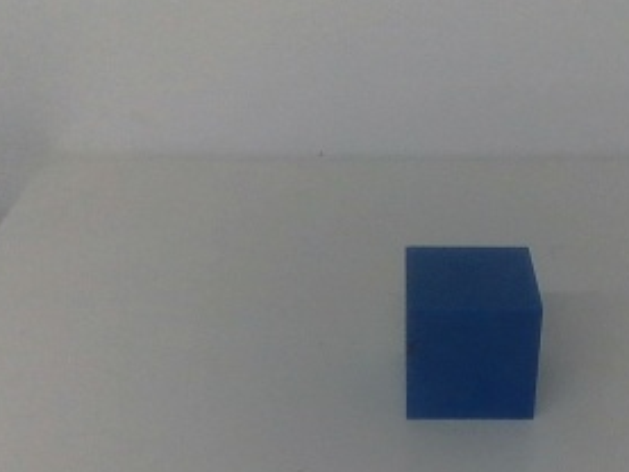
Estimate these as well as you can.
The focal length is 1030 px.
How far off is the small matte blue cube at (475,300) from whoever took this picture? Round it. 37 cm.
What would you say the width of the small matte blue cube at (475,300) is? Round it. 5 cm.
